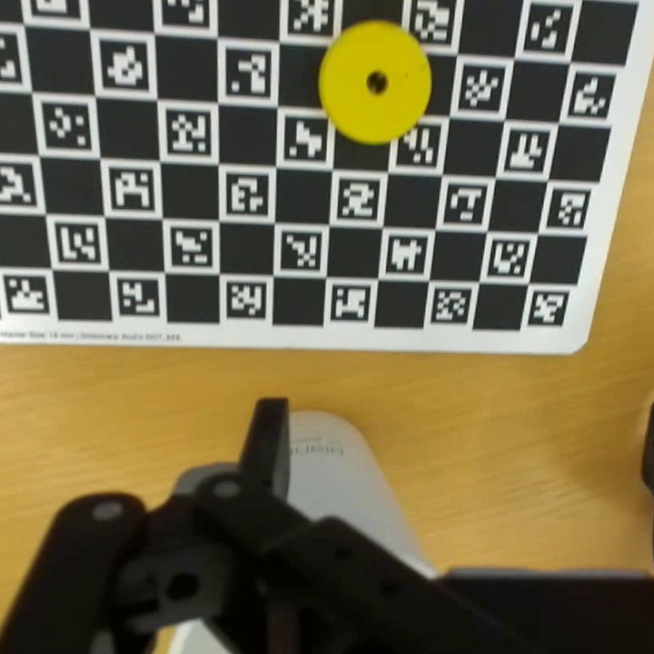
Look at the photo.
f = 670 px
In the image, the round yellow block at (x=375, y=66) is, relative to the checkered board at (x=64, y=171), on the right.
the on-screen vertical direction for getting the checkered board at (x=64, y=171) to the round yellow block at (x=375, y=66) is up
